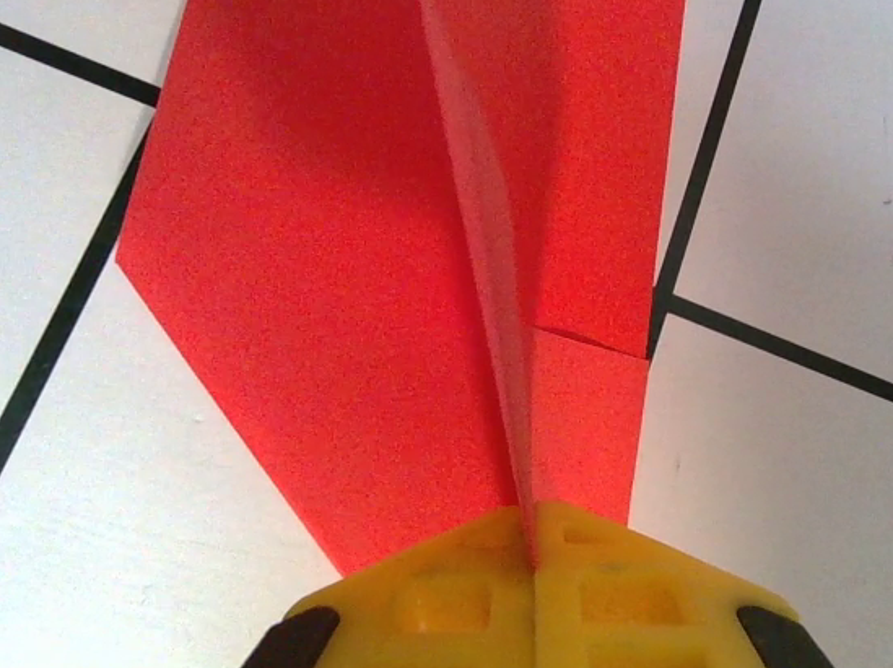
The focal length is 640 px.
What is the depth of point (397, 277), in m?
0.12
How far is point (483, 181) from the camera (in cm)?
12.4
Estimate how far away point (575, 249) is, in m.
0.13
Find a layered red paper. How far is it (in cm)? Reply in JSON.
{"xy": [394, 218], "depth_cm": 12.0}
